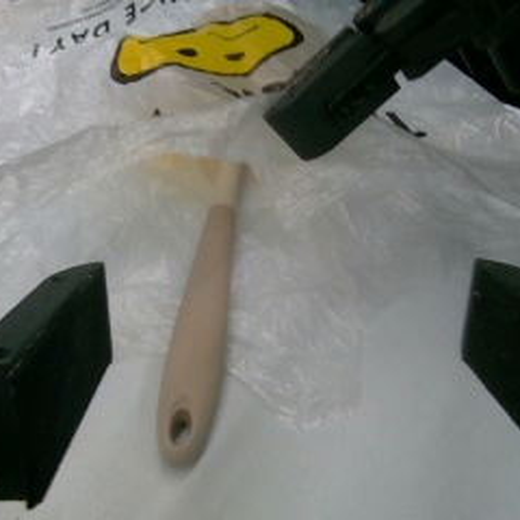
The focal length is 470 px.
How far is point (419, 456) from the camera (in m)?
0.181
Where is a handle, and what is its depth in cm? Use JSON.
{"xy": [193, 371], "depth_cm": 18.5}
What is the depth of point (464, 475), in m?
0.177
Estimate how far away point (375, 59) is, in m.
0.138
